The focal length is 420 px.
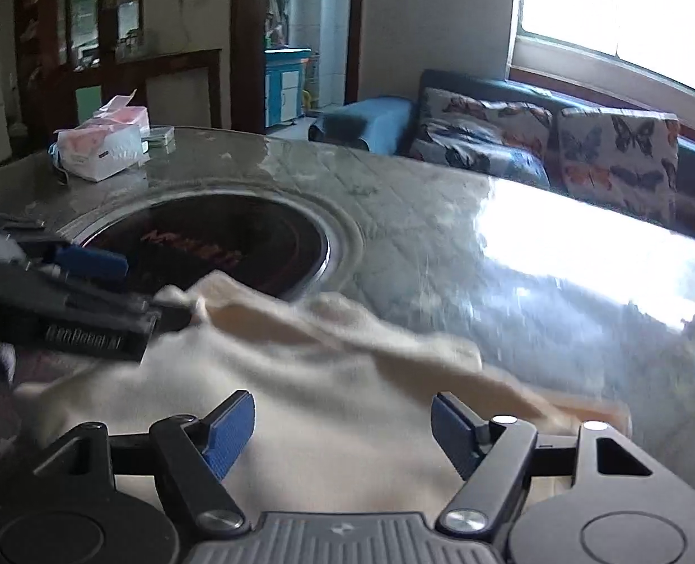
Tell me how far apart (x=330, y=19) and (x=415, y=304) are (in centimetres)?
447.2

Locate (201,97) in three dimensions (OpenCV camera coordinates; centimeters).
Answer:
(-93.3, -119.7, 238.1)

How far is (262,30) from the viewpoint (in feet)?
7.467

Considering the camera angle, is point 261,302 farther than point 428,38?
No

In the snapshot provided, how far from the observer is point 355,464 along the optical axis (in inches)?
6.07

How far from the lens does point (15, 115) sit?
3.077 metres

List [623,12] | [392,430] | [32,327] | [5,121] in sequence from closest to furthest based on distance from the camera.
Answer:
[32,327], [392,430], [623,12], [5,121]

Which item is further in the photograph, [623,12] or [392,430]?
[623,12]

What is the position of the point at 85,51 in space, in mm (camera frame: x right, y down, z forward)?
(-2699, -2436, 3201)

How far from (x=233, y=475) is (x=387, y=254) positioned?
0.765 ft

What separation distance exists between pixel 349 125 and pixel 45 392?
135.7cm

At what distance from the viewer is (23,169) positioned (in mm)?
561

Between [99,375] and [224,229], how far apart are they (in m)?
0.212

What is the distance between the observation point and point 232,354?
0.674 ft

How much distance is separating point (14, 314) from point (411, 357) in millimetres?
180

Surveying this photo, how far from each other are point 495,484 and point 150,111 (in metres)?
3.016

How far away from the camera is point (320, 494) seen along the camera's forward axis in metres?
0.139

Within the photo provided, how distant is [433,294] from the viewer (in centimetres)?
29.6

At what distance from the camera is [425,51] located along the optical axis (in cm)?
185.2

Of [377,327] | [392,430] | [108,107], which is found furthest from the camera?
[108,107]

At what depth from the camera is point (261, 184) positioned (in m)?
0.465

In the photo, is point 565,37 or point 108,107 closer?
point 108,107

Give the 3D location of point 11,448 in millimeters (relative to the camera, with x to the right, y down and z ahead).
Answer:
(-179, 86, 154)
